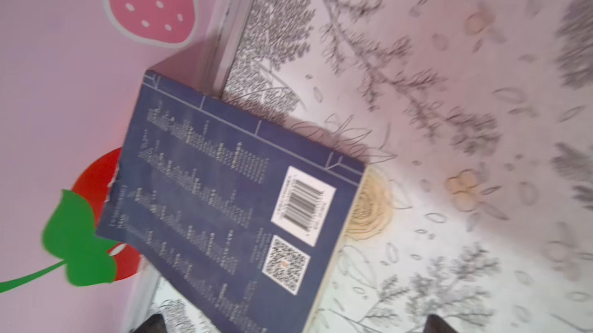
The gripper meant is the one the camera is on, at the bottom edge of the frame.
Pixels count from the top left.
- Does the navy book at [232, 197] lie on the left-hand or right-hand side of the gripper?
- To line up with the navy book at [232, 197], the gripper must shift left.
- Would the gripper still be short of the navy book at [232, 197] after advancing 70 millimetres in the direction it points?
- yes
